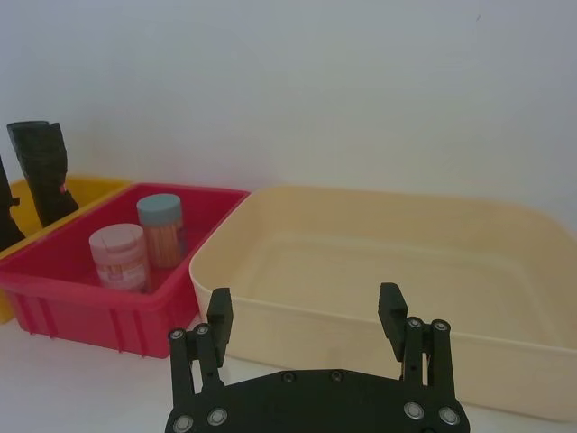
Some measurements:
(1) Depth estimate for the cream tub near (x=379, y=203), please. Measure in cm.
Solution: That's 43.2 centimetres.
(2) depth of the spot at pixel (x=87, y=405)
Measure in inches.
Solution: I'd say 10.4 inches.
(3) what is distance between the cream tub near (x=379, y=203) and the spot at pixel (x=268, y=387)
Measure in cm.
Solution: roughly 35.1 centimetres
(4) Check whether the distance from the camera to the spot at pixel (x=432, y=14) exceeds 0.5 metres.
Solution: No.
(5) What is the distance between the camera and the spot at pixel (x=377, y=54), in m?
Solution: 0.369 metres, roughly.
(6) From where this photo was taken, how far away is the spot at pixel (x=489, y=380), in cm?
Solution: It's roughly 23.0 centimetres from the lens.
